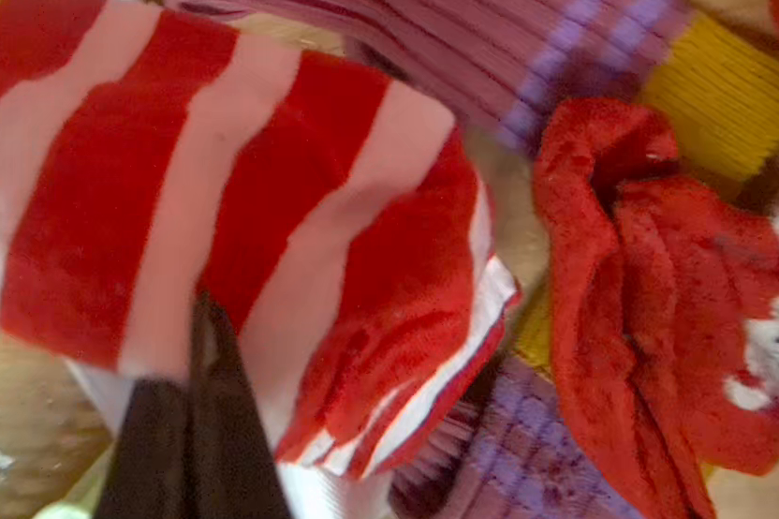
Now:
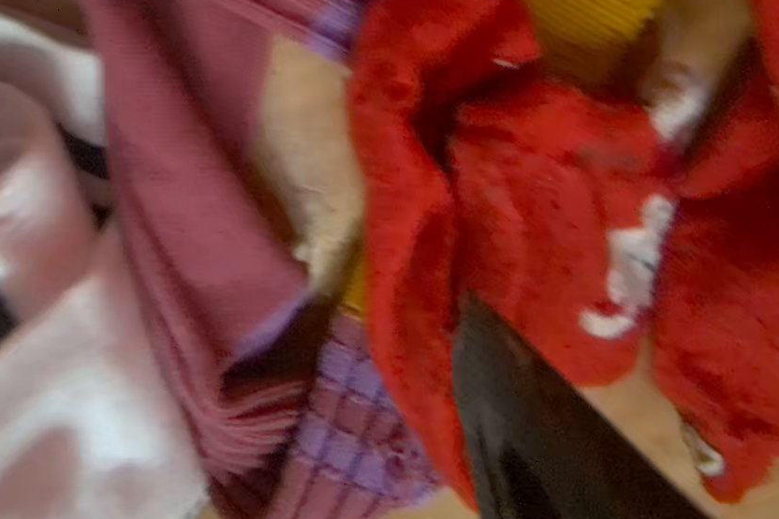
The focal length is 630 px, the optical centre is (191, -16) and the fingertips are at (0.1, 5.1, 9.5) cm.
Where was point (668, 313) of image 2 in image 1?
out of view
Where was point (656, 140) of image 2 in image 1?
out of view
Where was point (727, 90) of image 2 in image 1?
out of view
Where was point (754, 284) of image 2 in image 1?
out of view
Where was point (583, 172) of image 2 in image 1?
[719, 257]
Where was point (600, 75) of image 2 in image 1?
[732, 195]
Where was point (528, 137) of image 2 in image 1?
[674, 214]
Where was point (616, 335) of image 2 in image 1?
[759, 411]
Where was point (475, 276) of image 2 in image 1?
[638, 314]
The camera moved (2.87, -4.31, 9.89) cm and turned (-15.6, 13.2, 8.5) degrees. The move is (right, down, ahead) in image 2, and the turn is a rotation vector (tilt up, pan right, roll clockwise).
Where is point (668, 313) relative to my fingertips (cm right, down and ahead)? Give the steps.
Same point in image 1: out of view, so can't triangulate
Depth ≈ 16.6 cm
Right of the camera ≈ 12.6 cm
Down from the camera ≈ 8.1 cm
From the fingertips = (right, down, depth) - fingertips = (12.6, 8.1, 16.6) - (0.1, 5.1, 9.5) = (12.5, 3.0, 7.1) cm
Between the fingers? no
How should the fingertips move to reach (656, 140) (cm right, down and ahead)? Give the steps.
Same point in image 1: out of view, so can't triangulate
Depth ≈ 15.0 cm
Right of the camera ≈ 11.1 cm
Down from the camera ≈ 3.5 cm
From the fingertips = (right, down, depth) - fingertips = (11.1, 3.5, 15.0) - (0.1, 5.1, 9.5) = (11.0, -1.6, 5.5) cm
Between the fingers? no
